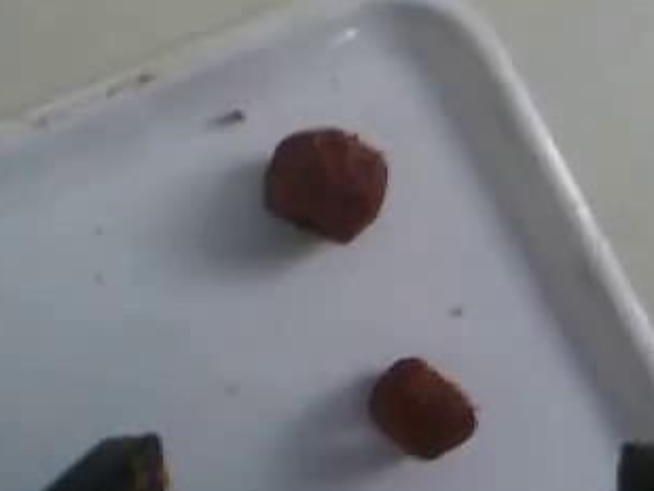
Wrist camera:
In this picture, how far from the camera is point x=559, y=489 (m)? 0.263 meters
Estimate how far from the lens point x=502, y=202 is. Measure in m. 0.268 meters
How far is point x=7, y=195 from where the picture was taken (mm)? 246 millimeters
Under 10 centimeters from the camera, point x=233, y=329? Nope
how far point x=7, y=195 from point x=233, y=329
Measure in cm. 6.0 centimeters
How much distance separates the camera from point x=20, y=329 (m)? 0.244 meters
